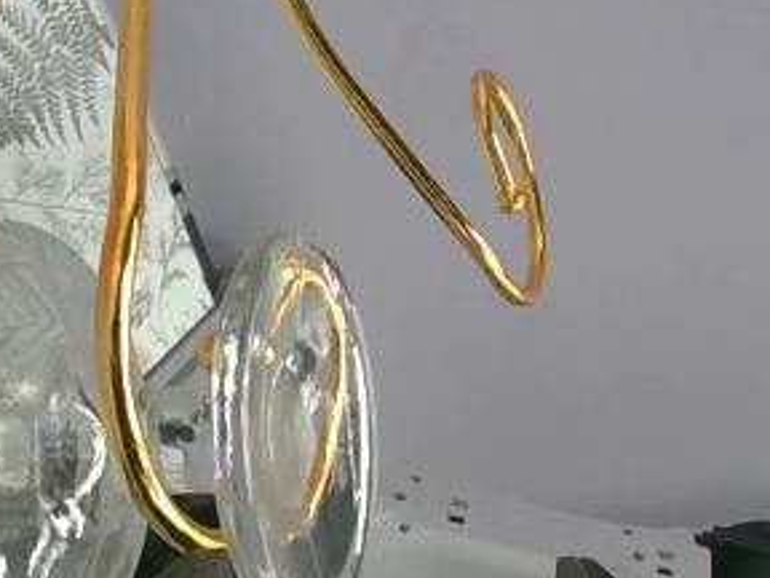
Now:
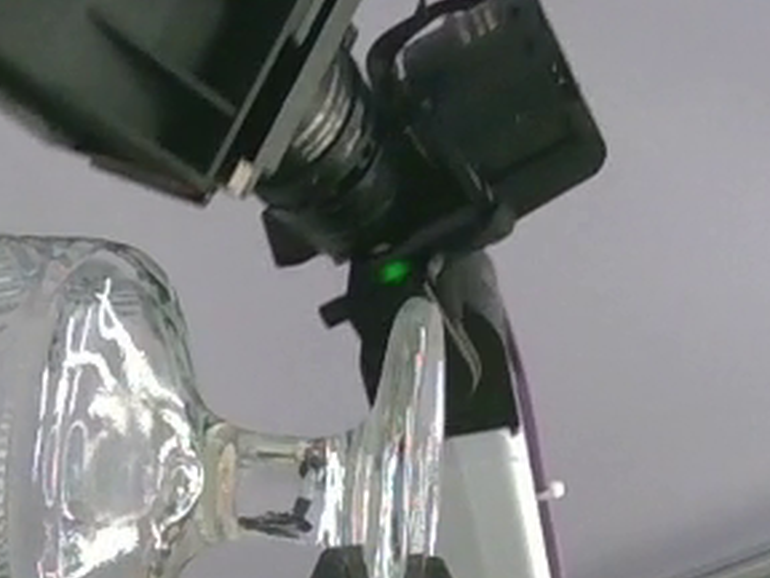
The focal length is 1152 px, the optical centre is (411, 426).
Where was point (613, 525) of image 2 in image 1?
out of view
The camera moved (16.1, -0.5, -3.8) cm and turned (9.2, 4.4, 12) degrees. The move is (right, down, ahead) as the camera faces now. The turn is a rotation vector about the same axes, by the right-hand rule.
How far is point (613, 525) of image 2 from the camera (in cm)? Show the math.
In image 1: out of view, so can't triangulate
Estimated depth ≈ 88.6 cm
